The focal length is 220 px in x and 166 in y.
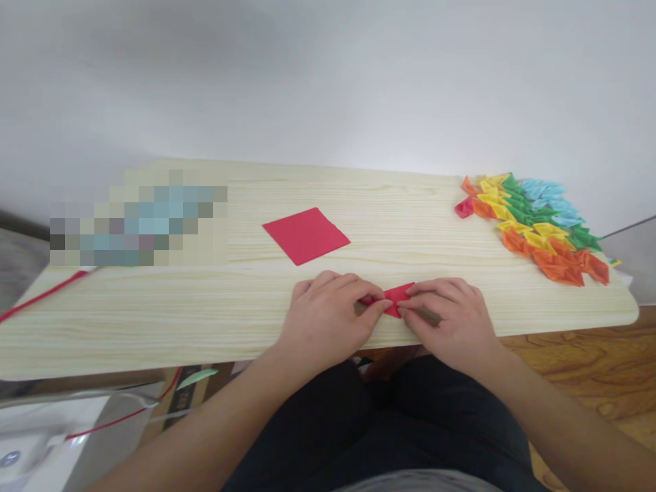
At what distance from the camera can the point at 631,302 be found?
212 mm

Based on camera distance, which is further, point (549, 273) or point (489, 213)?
point (489, 213)

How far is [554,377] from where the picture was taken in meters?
0.65

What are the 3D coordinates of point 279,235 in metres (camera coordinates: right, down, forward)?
(-0.065, -0.020, 0.352)

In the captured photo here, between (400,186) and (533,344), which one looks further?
(533,344)

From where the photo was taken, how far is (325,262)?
0.32 metres

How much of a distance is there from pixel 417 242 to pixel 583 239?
1.035ft

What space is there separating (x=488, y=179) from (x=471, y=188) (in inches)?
2.35

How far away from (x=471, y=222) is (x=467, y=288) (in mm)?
180

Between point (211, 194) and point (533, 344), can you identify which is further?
point (533, 344)

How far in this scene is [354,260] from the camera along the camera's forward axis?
316 mm

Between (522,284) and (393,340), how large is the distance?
0.22 m

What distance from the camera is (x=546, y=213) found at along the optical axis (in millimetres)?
306

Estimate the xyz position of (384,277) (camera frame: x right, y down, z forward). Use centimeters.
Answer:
(7.5, 5.8, 29.4)

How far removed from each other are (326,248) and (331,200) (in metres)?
0.12

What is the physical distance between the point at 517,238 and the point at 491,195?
12.4 cm

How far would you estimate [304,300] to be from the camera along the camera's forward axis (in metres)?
0.26

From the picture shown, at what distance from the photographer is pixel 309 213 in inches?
14.59

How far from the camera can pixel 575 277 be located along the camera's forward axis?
0.778 ft

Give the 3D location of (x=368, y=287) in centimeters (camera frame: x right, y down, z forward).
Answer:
(4.6, 6.4, 25.1)

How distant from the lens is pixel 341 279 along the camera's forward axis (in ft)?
0.87
